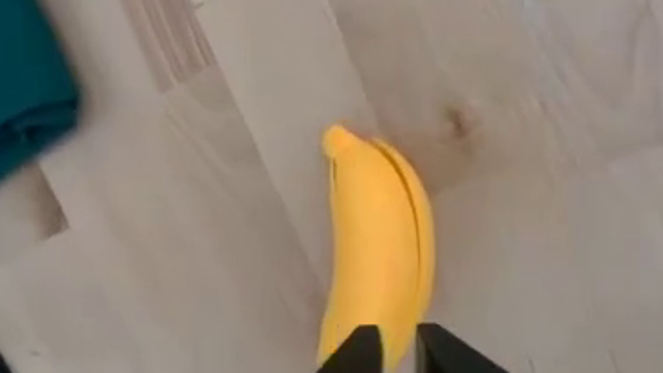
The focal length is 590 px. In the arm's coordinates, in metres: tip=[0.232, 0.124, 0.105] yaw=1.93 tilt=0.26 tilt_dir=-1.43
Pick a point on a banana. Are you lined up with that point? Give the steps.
Banana: at (379, 200)
Going straight down, the gripper lands at: (448, 209)
Gap right in the picture ≈ -0.022 m
Gap up in the picture ≈ 0.006 m
Picture right, in the arm's axes = (cos(yaw), sin(yaw)) = (cos(1.93), sin(1.93)) = (-0.352, 0.936)
Picture up, in the arm's axes = (-sin(yaw), cos(yaw)) = (-0.936, -0.352)
Move = gap right × picture right + gap up × picture up = -0.022 × (-0.352, 0.936) + 0.006 × (-0.936, -0.352) = (0.002, -0.023) m
Target = tip + move = (0.232, 0.124) + (0.002, -0.023) = (0.234, 0.101) m
Length of the move = √(0.002² + (-0.023)²) = 0.023 m
Lined up (within 0.02 m)? 0.023 ≥ 0.02, so no
